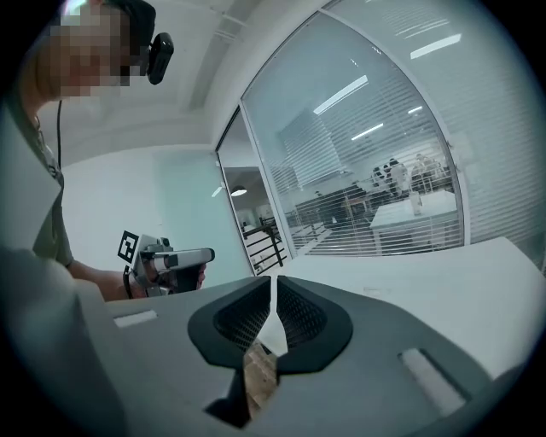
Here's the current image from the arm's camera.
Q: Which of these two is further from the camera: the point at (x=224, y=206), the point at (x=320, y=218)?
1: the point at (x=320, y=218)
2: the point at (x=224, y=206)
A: 2: the point at (x=224, y=206)
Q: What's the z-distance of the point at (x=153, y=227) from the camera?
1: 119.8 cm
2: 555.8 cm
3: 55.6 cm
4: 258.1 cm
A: 1: 119.8 cm
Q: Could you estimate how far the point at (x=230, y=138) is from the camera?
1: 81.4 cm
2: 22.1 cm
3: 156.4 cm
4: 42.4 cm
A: 3: 156.4 cm
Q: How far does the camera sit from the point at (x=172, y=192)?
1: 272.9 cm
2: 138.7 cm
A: 2: 138.7 cm
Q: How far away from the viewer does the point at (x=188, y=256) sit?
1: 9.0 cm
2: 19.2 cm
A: 2: 19.2 cm
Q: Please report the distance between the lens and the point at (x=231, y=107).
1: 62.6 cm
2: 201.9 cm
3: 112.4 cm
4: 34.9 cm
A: 3: 112.4 cm
